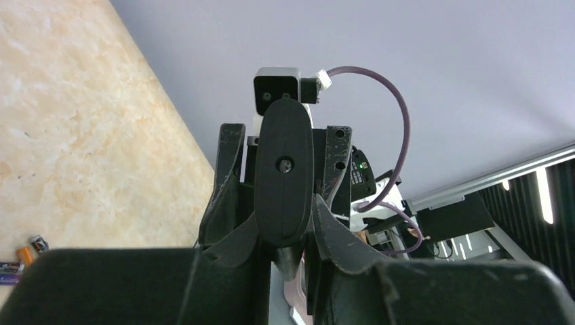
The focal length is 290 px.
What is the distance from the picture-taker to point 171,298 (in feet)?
0.11

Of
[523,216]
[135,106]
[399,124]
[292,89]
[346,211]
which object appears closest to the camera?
[346,211]

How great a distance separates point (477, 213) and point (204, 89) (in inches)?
35.63

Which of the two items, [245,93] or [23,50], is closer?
[23,50]

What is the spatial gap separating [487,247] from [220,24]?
5.03 m

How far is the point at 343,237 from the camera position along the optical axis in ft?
0.32

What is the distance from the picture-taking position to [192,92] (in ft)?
2.50

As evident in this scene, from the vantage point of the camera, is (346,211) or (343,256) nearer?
(343,256)

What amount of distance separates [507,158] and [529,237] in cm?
403.5

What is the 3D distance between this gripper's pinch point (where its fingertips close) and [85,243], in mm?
362

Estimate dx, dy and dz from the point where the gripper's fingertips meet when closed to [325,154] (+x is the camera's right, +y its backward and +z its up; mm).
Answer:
(27, -84, 26)

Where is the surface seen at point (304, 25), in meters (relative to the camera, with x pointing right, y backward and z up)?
(0.029, -0.688, 0.324)

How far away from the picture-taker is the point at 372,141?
805 mm

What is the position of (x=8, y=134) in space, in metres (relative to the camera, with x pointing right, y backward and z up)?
(-0.333, -0.341, 0.033)

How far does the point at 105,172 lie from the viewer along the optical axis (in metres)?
0.45

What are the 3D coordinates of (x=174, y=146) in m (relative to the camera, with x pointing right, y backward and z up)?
(-0.266, -0.659, 0.036)

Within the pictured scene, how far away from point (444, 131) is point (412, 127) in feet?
0.29

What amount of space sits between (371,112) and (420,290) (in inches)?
30.39

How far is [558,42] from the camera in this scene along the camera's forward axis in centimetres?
68.0

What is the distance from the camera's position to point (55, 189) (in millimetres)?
368

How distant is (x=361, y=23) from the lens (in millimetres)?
681

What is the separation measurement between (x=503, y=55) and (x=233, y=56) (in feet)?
2.15

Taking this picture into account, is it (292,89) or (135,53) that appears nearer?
(292,89)

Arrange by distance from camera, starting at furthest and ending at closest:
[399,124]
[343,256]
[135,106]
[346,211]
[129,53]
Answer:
[399,124], [129,53], [135,106], [346,211], [343,256]

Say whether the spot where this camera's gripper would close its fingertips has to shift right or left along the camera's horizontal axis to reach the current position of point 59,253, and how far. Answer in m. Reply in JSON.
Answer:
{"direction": "left", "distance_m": 0.028}

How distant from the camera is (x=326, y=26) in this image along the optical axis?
687 mm

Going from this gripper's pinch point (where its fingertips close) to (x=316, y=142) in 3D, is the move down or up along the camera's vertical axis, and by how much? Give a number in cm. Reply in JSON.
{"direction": "up", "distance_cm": 3.6}
